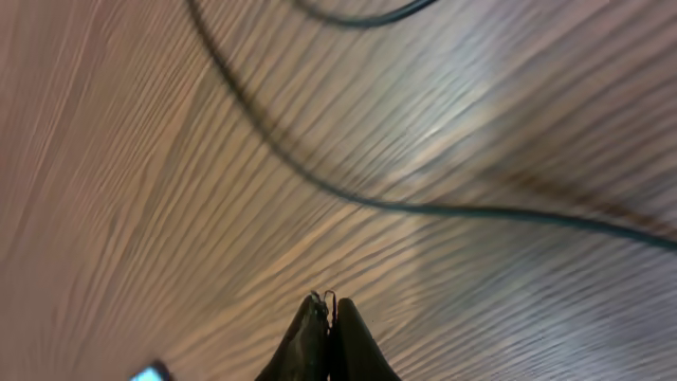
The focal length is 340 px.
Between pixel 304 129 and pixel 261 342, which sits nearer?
pixel 304 129

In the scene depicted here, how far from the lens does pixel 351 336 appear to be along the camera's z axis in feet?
0.23

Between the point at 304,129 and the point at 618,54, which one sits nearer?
the point at 618,54

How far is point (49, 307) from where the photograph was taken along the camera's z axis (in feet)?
1.24

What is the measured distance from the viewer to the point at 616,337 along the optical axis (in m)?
0.16

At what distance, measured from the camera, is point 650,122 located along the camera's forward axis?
0.14 metres

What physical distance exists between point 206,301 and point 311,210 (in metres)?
0.13

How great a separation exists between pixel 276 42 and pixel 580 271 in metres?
0.19

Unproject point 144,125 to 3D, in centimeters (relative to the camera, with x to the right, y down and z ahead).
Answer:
(-14.2, -4.7, 25.3)

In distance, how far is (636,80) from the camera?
5.27 inches

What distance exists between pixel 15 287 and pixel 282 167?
417 millimetres

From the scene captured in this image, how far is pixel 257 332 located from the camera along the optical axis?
252mm

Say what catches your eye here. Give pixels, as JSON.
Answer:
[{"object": "phone", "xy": [148, 373]}, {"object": "cable", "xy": [424, 206]}]

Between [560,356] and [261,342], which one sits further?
[261,342]

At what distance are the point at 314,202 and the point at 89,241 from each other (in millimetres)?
247

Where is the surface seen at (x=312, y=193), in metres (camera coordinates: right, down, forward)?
(-0.014, 0.003, 0.206)

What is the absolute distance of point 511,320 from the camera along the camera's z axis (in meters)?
0.17

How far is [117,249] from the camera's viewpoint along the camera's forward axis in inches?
11.84
